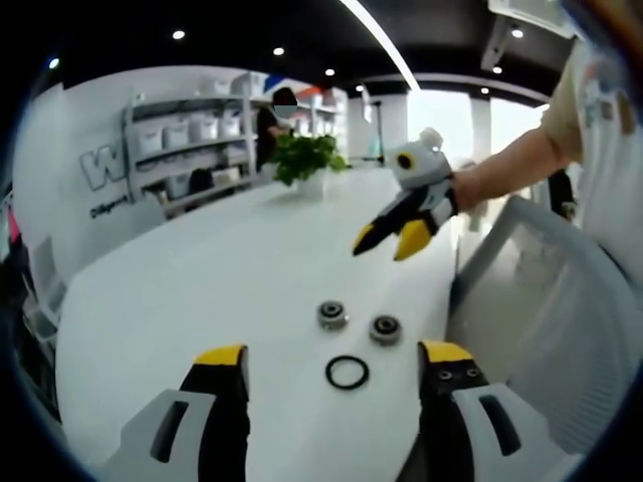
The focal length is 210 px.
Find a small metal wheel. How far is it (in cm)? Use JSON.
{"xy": [332, 313], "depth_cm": 27.2}
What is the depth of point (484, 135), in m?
3.55
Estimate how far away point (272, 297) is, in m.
0.34
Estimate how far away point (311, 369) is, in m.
0.22
